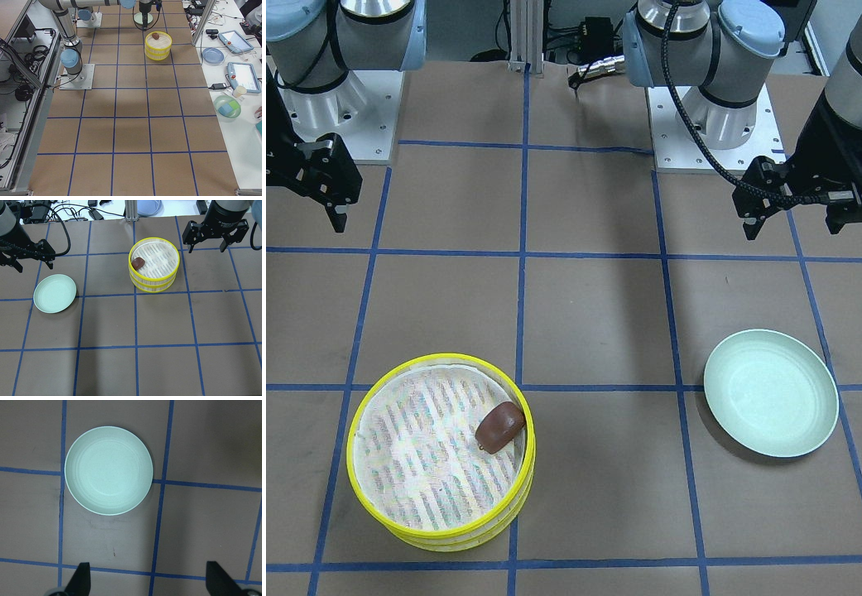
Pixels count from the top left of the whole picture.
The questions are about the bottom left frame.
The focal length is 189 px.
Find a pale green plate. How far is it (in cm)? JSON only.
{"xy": [108, 470], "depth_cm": 44.9}
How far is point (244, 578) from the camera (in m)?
0.487
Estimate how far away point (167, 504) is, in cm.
46.2
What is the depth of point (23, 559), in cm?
49.6
